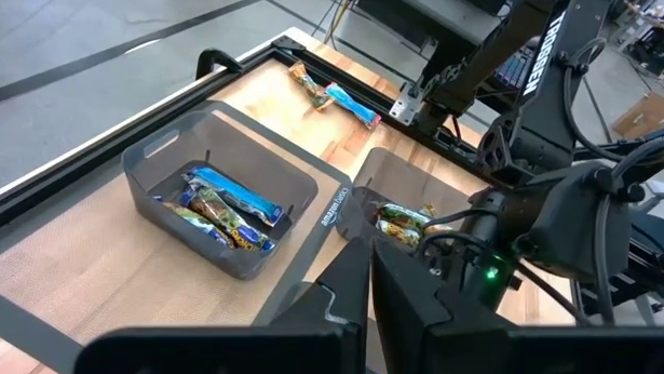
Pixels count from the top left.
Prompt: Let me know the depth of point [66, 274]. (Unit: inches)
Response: 14.0 inches

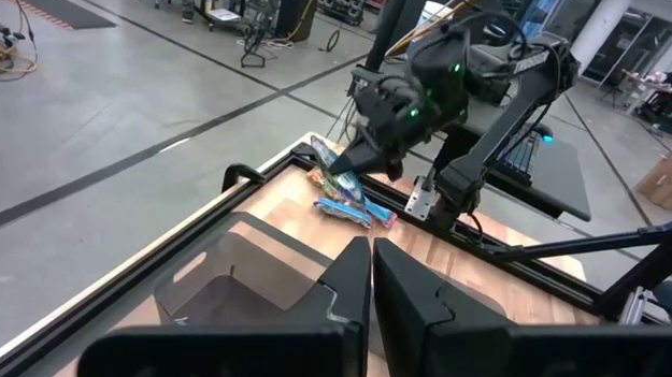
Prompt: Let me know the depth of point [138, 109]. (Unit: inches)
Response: 94.2 inches

